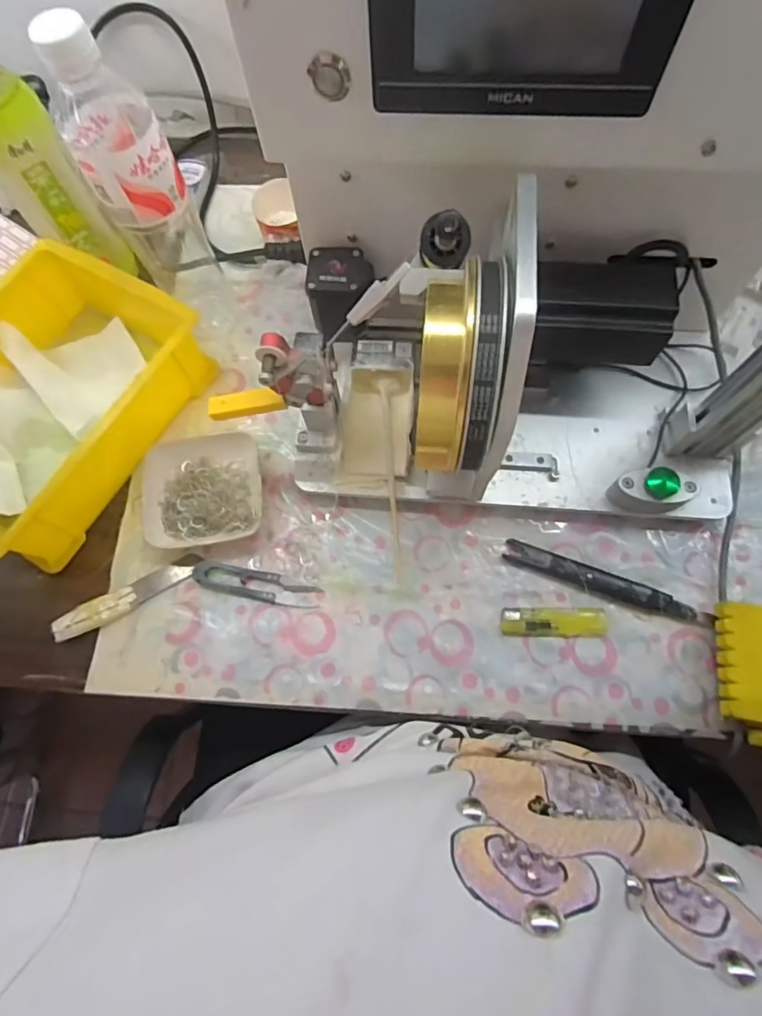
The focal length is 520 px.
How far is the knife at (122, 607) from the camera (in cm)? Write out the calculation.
Edges: (51, 634), (195, 568)
Physical span parallel to the image plane ≈ 12.7 cm
Apparent span = √((195 - 51)² + (634 - 568)²) = 158 px
Distance from the camera = focal length · physical span / apparent span = 520 · 12.7 / 158 = 41.8 cm
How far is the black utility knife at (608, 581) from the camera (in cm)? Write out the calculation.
Edges: (503, 549), (698, 618)
Physical span parallel to the image plane ≈ 16.2 cm
Apparent span = √((698 - 503)² + (618 - 549)²) = 207 px
Distance from the camera = focal length · physical span / apparent span = 520 · 16.2 / 207 = 40.7 cm
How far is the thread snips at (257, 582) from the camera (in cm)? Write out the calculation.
Edges: (196, 565), (319, 594)
Physical span parallel to the image plane ≈ 10.2 cm
Apparent span = √((319 - 196)² + (594 - 565)²) = 126 px
Distance from the camera = focal length · physical span / apparent span = 520 · 10.2 / 126 = 42.1 cm
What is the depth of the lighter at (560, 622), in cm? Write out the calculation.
Edges: (499, 621), (607, 623)
Physical span parallel to the image plane ≈ 8.3 cm
Apparent span = √((607 - 499)² + (623 - 621)²) = 108 px
Distance from the camera = focal length · physical span / apparent span = 520 · 8.3 / 108 = 40.0 cm
